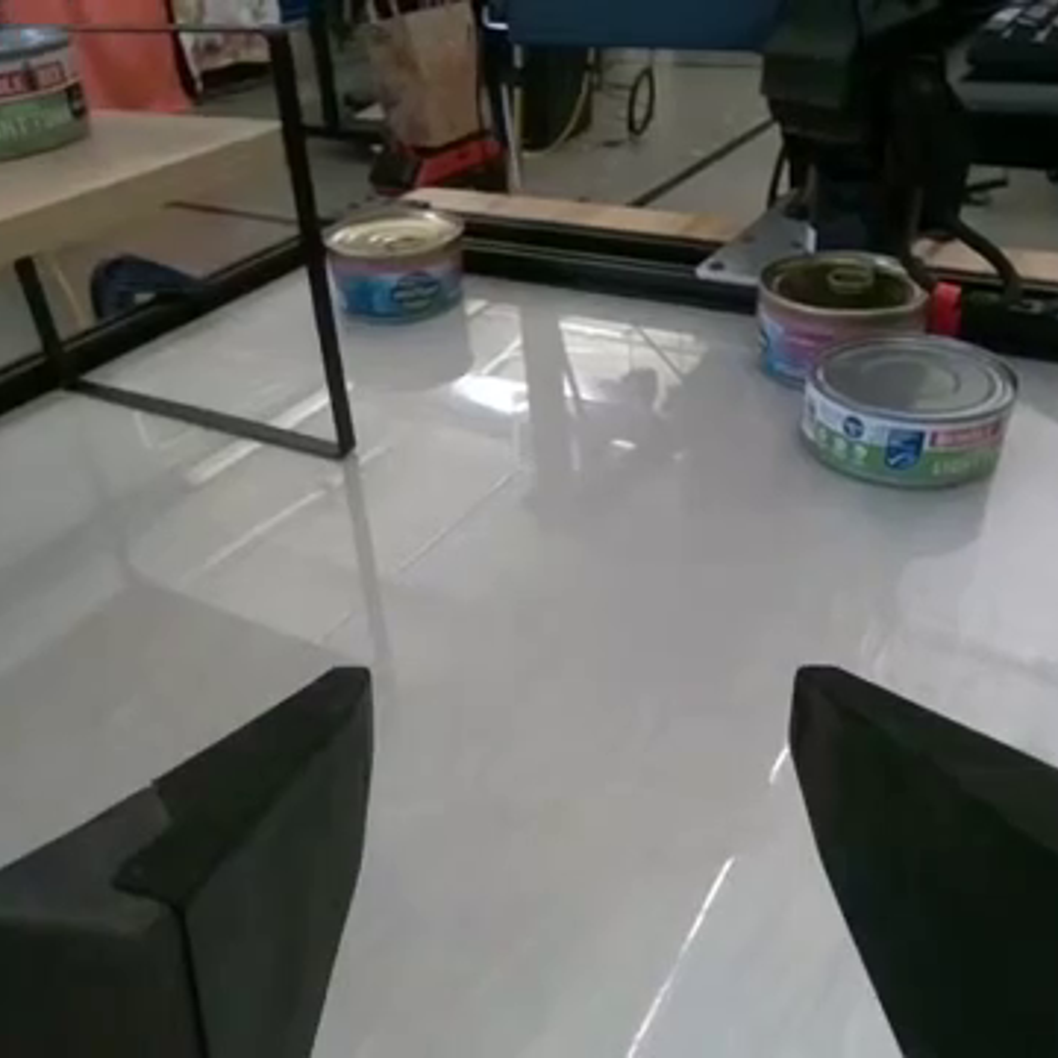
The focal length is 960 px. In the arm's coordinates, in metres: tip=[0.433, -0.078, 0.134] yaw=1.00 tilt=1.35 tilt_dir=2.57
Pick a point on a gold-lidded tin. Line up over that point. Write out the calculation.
Gold-lidded tin: pixel (839, 295)
Where the gripper would land: below the picture
Offset right in the picture ≈ 0.158 m
Offset up in the picture ≈ 0.388 m
Picture right, in the arm's axes = (cos(yaw), sin(yaw)) = (cos(1.00), sin(1.00)) = (0.540, 0.841)
Picture up, in the arm's axes = (-sin(yaw), cos(yaw)) = (-0.841, 0.540)
Move = offset right × picture right + offset up × picture up = 0.158 × (0.540, 0.841) + 0.388 × (-0.841, 0.540) = (-0.241, 0.342) m
Goal = tip + move = (0.433, -0.078) + (-0.241, 0.342) = (0.192, 0.264) m
Distance to move = √((-0.241)² + 0.342²) = 0.418 m
Already lined up (within 0.02 m)? 0.418 ≥ 0.02, so no
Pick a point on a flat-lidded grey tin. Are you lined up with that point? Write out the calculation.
Flat-lidded grey tin: pixel (906, 395)
Where the gripper would land: below the picture
Offset right in the picture ≈ 0.158 m
Offset up in the picture ≈ 0.285 m
Picture right, in the arm's axes = (cos(yaw), sin(yaw)) = (cos(1.00), sin(1.00)) = (0.540, 0.841)
Picture up, in the arm's axes = (-sin(yaw), cos(yaw)) = (-0.841, 0.540)
Move = offset right × picture right + offset up × picture up = 0.158 × (0.540, 0.841) + 0.285 × (-0.841, 0.540) = (-0.154, 0.287) m
Goal = tip + move = (0.433, -0.078) + (-0.154, 0.287) = (0.279, 0.209) m
Distance to move = √((-0.154)² + 0.287²) = 0.326 m
Lined up (within 0.02 m)? 0.326 ≥ 0.02, so no
